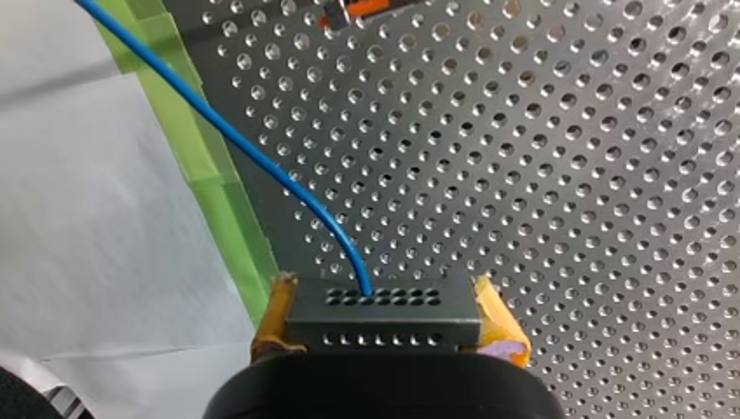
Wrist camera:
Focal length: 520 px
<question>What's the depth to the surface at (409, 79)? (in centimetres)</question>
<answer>I'd say 32 cm.</answer>
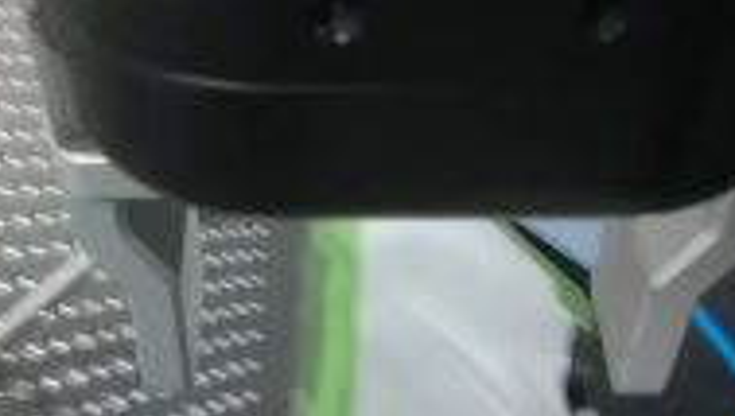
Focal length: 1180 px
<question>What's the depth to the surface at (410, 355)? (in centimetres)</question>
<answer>I'd say 68 cm.</answer>
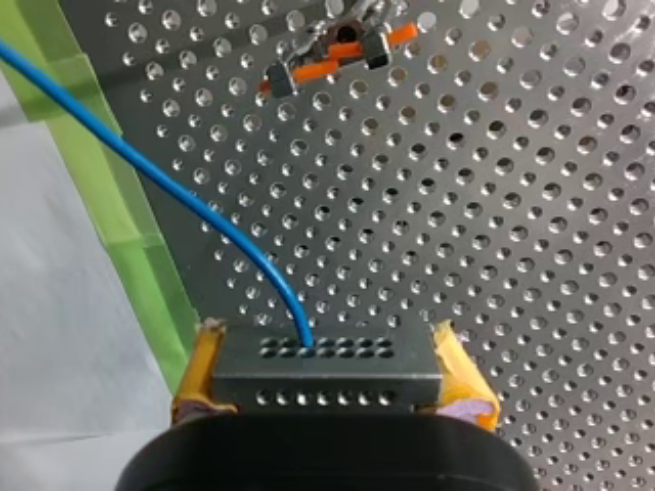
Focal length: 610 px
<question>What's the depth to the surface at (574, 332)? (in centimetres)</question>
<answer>I'd say 36 cm.</answer>
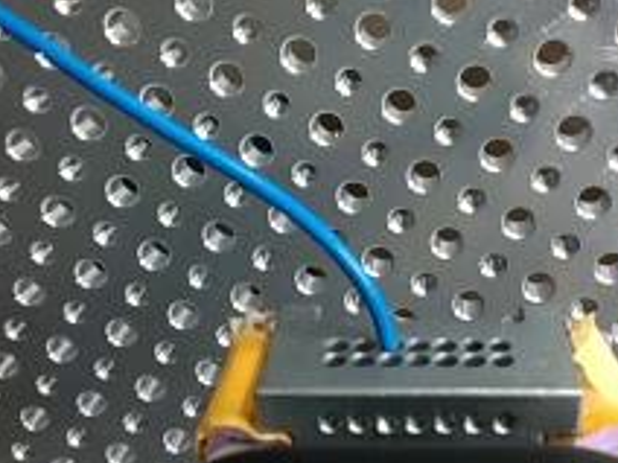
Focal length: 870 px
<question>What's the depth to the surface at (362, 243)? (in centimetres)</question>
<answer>I'd say 24 cm.</answer>
